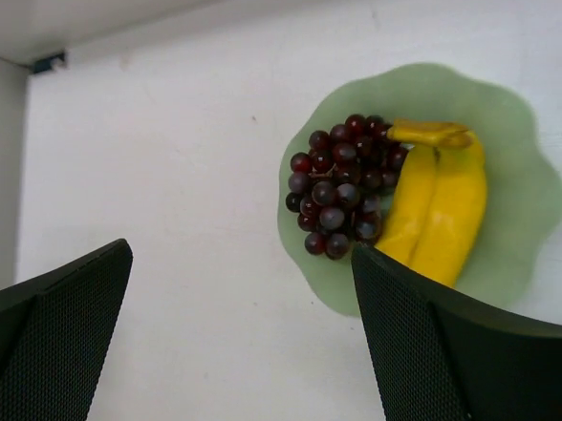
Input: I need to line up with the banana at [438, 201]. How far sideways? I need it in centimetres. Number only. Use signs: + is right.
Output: +15.9
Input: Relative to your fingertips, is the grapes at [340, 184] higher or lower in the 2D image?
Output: higher
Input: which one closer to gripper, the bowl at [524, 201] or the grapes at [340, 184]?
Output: grapes
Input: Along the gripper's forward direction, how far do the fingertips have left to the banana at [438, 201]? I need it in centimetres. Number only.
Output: 12.1
